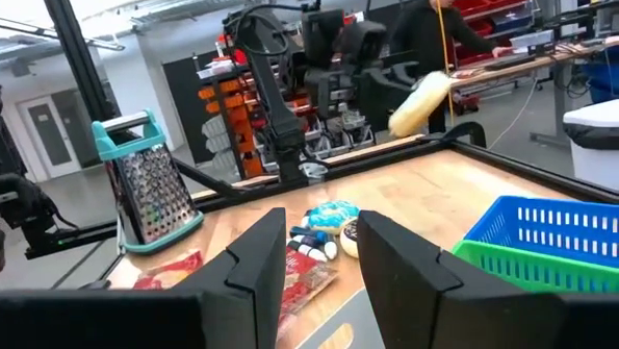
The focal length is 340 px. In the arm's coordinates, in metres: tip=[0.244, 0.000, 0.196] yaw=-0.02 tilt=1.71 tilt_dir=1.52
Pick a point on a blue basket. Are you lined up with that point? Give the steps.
Blue basket: at (567, 229)
Going straight down, the gripper lands: below the picture
Error right in the picture ≈ 0.246 m
Error up in the picture ≈ 0.222 m
Picture right, in the arm's axes = (cos(yaw), sin(yaw)) = (cos(-0.02), sin(-0.02)) = (1.000, -0.020)
Picture up, in the arm's axes = (-sin(yaw), cos(yaw)) = (0.020, 1.000)
Move = error right × picture right + error up × picture up = 0.246 × (1.000, -0.020) + 0.222 × (0.020, 1.000) = (0.250, 0.217) m
Goal = tip + move = (0.244, 0.000) + (0.250, 0.217) = (0.494, 0.217) m
Distance to move = √(0.250² + 0.217²) = 0.331 m
Lined up (within 0.02 m)? 0.331 ≥ 0.02, so no
